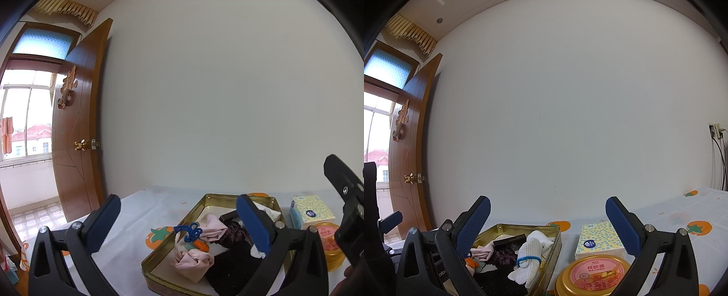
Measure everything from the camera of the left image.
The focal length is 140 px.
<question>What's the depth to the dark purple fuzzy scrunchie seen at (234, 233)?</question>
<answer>20.9cm</answer>
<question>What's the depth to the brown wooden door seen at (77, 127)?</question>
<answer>66.2cm</answer>
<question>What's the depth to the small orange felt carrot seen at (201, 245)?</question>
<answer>18.2cm</answer>
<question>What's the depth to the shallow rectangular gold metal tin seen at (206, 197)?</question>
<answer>35.7cm</answer>
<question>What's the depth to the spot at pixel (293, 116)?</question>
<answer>35.4cm</answer>
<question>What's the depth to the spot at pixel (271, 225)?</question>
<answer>6.1cm</answer>
